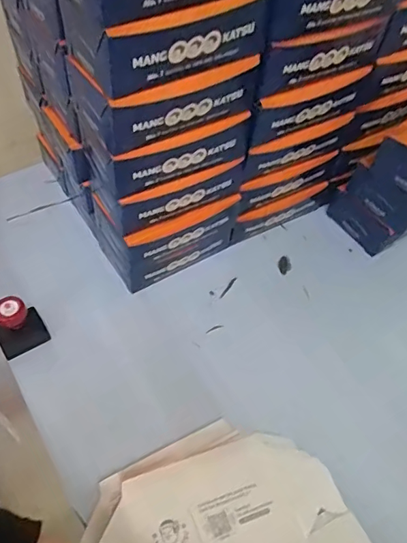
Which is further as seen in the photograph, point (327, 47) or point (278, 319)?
point (278, 319)

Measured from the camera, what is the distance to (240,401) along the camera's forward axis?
0.69 metres

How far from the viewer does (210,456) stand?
1.759 feet

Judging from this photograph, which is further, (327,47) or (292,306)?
(292,306)

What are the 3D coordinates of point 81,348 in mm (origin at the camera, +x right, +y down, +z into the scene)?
(-172, 109, 659)

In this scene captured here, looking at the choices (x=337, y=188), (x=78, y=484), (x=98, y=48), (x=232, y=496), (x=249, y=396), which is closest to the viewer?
(x=98, y=48)

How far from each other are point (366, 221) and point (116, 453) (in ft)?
1.64

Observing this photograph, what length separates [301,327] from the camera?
73.8 cm

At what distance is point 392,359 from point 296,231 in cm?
24.4

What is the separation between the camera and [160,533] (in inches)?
19.04

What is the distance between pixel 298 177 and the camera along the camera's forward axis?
2.382 feet

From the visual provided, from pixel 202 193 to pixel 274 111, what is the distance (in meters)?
0.13

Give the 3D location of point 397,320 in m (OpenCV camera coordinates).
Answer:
(0.292, 0.076, 0.745)

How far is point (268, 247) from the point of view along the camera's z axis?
0.77 meters

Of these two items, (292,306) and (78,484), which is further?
(292,306)

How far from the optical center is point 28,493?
0.53 m

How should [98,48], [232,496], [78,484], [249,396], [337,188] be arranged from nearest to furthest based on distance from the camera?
1. [98,48]
2. [232,496]
3. [78,484]
4. [249,396]
5. [337,188]

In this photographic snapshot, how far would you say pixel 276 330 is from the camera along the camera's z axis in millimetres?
723

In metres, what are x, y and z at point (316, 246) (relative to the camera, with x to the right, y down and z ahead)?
(0.177, -0.037, 0.775)

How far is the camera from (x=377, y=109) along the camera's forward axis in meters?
0.71

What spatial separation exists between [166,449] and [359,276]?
40.7 centimetres

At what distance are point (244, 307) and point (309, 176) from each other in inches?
8.71

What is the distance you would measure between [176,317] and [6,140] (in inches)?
16.95
